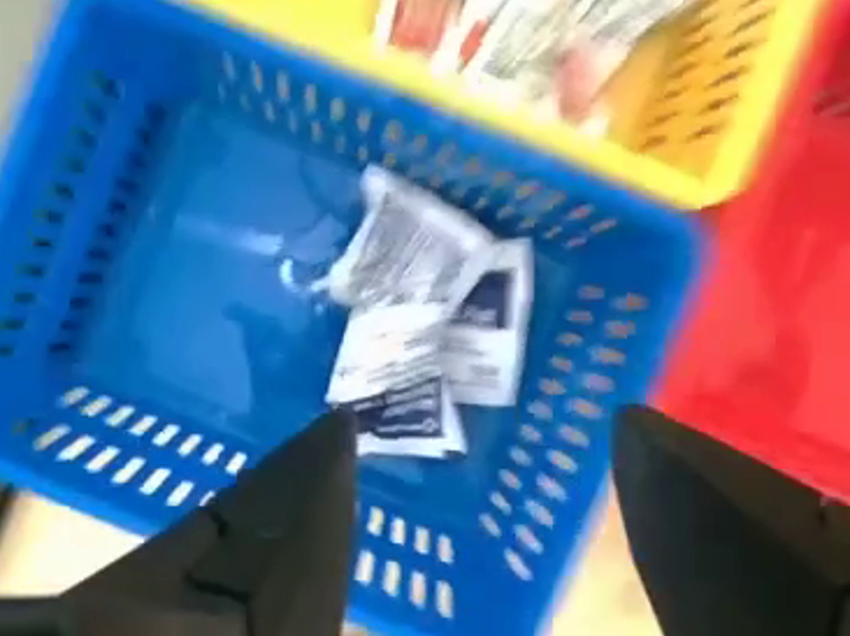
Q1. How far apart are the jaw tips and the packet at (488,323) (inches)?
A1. 4.0

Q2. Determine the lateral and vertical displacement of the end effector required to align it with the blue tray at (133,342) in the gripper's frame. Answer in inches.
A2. left by 3.5 / down by 1.1

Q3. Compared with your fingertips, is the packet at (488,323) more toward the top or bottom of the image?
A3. top

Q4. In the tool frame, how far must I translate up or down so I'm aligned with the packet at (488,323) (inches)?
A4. down by 0.9

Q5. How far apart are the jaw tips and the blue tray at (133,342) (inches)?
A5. 5.4

